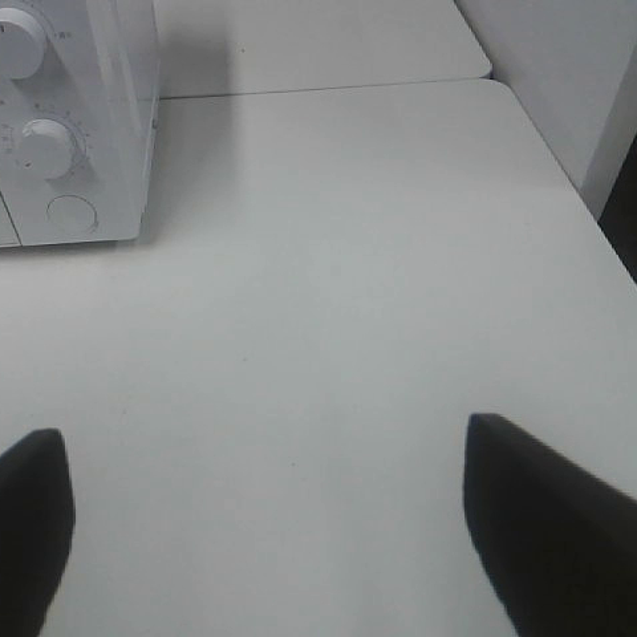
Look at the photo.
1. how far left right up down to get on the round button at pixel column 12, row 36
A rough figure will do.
Left by 5 inches, up by 3 inches
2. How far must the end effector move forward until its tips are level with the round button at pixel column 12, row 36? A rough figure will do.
~13 inches
